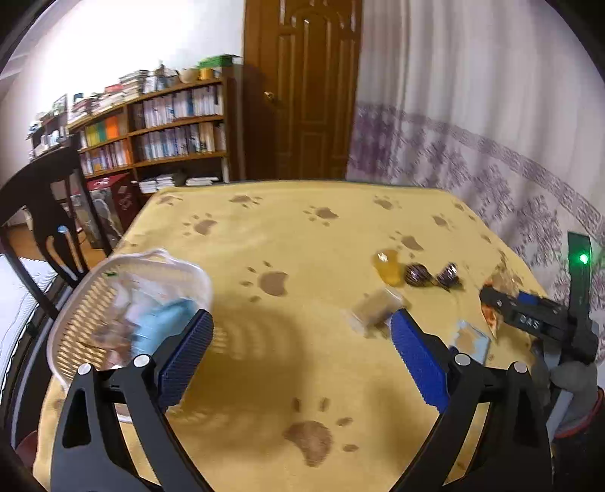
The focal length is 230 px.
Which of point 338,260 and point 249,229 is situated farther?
point 249,229

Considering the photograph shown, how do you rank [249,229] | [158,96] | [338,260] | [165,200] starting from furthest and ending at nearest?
[158,96] > [165,200] > [249,229] > [338,260]

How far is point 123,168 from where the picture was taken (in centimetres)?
138.9

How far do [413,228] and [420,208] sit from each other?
10.2 cm

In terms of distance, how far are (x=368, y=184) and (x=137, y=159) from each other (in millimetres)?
1767

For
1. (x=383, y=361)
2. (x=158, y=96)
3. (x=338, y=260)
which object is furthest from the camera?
(x=158, y=96)

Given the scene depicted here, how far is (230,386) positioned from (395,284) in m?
0.24

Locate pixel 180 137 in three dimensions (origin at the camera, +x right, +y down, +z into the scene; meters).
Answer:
(-0.855, -0.790, 1.378)

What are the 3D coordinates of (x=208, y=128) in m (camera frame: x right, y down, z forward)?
(-0.622, -0.811, 1.337)

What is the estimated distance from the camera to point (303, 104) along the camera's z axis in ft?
4.72

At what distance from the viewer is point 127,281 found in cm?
21.2

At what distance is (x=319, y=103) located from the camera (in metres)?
1.44

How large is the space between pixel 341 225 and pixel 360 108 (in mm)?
1214

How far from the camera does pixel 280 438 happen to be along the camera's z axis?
0.15 metres

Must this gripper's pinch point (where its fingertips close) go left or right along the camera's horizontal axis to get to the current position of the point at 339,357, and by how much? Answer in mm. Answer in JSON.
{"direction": "right", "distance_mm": 41}

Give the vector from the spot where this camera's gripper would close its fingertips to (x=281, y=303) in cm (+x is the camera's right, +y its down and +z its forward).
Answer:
(-2.2, 3.1, 14.3)

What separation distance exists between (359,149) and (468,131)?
894mm

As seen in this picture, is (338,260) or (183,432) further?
(338,260)

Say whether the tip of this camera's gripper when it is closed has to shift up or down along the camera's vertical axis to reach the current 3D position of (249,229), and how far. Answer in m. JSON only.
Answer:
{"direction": "up", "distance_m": 0.067}

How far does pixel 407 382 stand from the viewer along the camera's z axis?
7.60 inches

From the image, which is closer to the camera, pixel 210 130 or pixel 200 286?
pixel 200 286

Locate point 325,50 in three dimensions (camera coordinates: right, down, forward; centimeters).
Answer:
(17.6, -137.9, 118.7)

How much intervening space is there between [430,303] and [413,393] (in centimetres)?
13.3

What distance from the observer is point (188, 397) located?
169 millimetres

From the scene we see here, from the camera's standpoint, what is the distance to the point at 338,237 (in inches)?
15.02

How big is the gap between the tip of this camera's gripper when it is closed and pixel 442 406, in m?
0.09

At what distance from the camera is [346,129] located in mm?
1549
